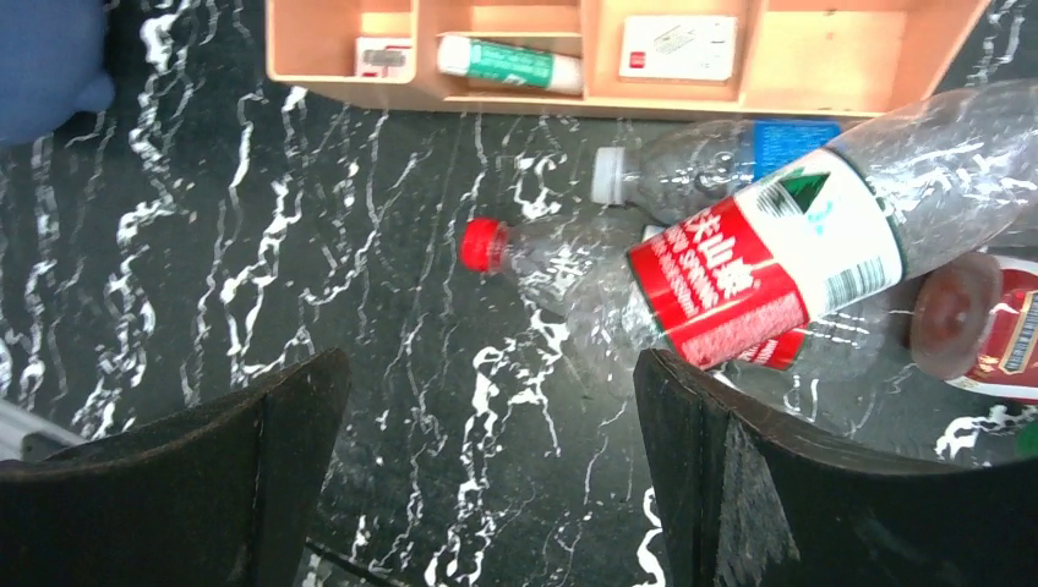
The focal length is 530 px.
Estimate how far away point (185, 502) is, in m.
0.075
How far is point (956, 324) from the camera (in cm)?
25.6
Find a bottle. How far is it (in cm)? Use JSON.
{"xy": [891, 201], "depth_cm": 19.6}
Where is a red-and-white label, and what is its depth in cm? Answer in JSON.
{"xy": [1004, 373], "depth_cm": 23.8}
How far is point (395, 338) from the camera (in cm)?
38.6
